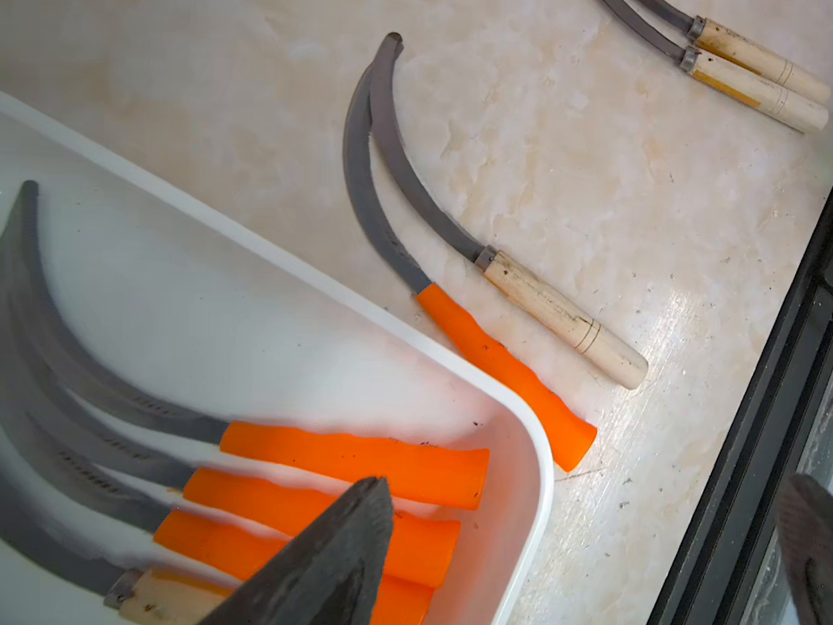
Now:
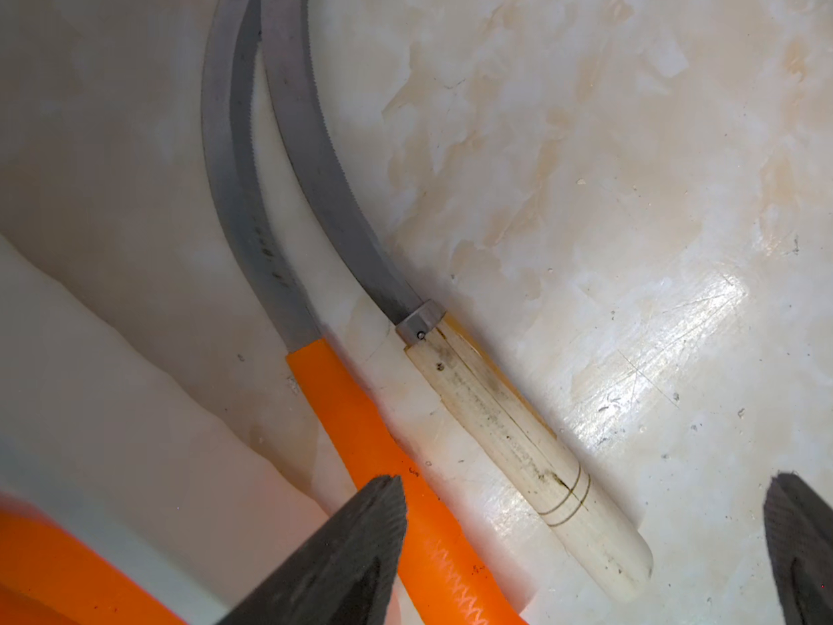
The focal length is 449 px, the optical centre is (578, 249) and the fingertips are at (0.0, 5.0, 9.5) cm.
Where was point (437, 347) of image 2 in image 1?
[502, 263]
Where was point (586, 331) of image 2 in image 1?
[575, 249]
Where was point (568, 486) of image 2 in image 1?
[589, 323]
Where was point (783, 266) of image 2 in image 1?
[668, 190]
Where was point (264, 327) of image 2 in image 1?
[400, 284]
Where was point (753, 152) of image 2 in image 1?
[634, 136]
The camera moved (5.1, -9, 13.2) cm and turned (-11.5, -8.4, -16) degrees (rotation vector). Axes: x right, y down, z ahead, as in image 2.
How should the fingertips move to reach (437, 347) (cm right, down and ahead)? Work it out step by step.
In image 1: (502, 263)
Lens distortion: small
With the camera's turn undone = (502, 263) rotated by (11.5, 8.4, 16) degrees = (579, 161)
Parallax in y = 161 - 347 = -186 px
Pixels from centre = 161 - 249 = -88 px
Depth = (focal length * move down - pixels from centre * move ahead) / parallax = (449 * (-9) - (-88) * 13.2) / (-186) = (-4041 - (-1161.6)) / (-186) = -2879.4 / (-186) = 15.5 cm
Right of the camera ~ -4.9 cm
Down from the camera ~ 3.2 cm
From the fingertips = (right, down, depth) - fingertips = (-4.9, 3.2, 15.5) - (0.0, 5.0, 9.5) = (-4.9, -1.8, 6.0) cm
Is that point where the fingertips would close? no
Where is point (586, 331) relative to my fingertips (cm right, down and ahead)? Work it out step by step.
In image 1: (575, 249)
Lens distortion: small
With the camera's turn undone = (575, 249) rotated by (11.5, 8.4, 16) degrees = (654, 167)
Parallax in y = 167 - 331 = -164 px
Pixels from centre = 167 - 249 = -82 px
Depth = (focal length * move down - pixels from centre * move ahead) / parallax = (449 * (-9) - (-82) * 13.2) / (-164) = (-4041 - (-1082.4)) / (-164) = -2958.6 / (-164) = 18.0 cm
Right of the camera ~ 0.3 cm
Down from the camera ~ 3.1 cm
From the fingertips = (right, down, depth) - fingertips = (0.3, 3.1, 18.0) - (0.0, 5.0, 9.5) = (0.3, -1.9, 8.5) cm
Is that point where the fingertips would close? no
